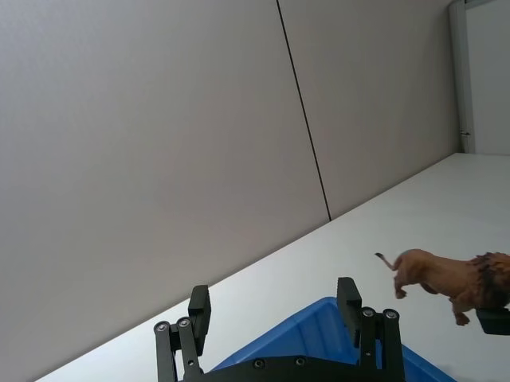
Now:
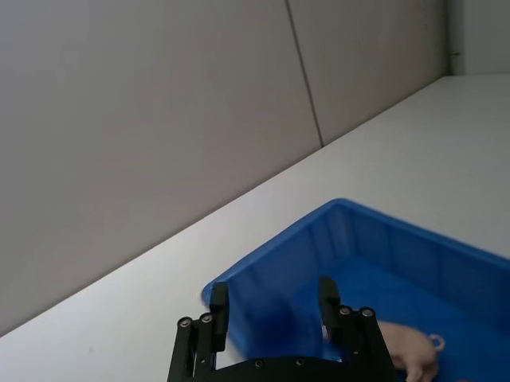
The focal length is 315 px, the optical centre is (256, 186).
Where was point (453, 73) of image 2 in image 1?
[464, 151]
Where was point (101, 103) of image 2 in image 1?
[120, 179]
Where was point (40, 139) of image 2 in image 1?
[62, 211]
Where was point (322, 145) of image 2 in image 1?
[330, 218]
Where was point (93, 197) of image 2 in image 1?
[103, 266]
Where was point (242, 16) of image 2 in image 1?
[256, 102]
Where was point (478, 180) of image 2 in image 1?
hidden
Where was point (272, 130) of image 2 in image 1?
[280, 204]
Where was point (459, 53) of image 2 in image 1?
[469, 133]
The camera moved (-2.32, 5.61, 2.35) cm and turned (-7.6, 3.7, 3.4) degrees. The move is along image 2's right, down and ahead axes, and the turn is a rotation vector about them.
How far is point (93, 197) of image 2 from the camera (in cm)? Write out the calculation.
In image 1: (103, 266)
Lens distortion: small
With the camera's turn undone = (103, 266) rotated by (7.6, -3.7, -3.4) degrees = (85, 234)
Disparity in y = 234 - 197 = 37 px
Pixels from centre = 234 - 186 = 48 px
Depth = (focal length * move down - pixels from centre * move ahead) / disparity = (315 * 5.61 - 48 * 2.35) / 37 = (1767.15 - 112.8) / 37 = 1654.35 / 37 = 44.7 cm
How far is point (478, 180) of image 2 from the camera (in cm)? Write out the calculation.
In image 1: hidden, so can't triangulate
Depth by eye: about 40.0 cm
